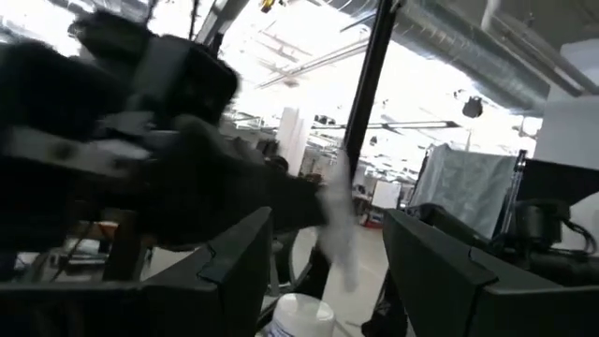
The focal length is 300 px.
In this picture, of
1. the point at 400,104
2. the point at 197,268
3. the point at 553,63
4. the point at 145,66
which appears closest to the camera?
the point at 197,268

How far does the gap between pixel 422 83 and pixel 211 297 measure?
4.53 meters

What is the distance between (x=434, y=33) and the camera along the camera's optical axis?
3.27 m

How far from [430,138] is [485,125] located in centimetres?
70.7

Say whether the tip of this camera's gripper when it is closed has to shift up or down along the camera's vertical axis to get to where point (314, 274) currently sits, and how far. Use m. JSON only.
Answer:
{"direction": "down", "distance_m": 0.171}

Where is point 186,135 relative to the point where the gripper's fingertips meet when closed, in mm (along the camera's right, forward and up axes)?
(-61, 24, 35)

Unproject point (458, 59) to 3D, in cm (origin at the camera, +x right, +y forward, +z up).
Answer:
(183.7, 353.8, 132.1)

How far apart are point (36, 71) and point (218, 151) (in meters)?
0.07

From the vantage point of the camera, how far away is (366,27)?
3503mm

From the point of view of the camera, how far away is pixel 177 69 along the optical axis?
169mm

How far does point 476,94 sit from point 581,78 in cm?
106.2

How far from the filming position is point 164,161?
0.416ft

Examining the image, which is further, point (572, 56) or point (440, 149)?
point (572, 56)

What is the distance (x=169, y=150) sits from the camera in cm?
12.9

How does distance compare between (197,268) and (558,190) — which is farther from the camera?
(558,190)

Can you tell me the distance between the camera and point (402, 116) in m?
4.31

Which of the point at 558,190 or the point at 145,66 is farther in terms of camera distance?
the point at 558,190

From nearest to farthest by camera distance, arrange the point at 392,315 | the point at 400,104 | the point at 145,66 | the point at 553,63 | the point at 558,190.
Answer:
1. the point at 145,66
2. the point at 392,315
3. the point at 558,190
4. the point at 553,63
5. the point at 400,104

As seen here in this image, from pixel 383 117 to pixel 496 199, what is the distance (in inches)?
108.75

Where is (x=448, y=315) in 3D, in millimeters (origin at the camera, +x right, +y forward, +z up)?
(33, 68, -33)

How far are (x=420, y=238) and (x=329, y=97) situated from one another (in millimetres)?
4316

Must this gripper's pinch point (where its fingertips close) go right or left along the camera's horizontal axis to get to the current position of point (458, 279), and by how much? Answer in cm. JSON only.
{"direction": "right", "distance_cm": 2.4}

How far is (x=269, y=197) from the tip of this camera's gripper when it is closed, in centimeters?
4.0

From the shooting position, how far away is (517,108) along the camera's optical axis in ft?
12.85

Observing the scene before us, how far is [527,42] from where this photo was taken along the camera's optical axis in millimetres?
3158

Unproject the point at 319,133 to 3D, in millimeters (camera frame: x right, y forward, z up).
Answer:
(248, 4243, 536)

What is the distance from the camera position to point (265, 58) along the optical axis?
4.14 m
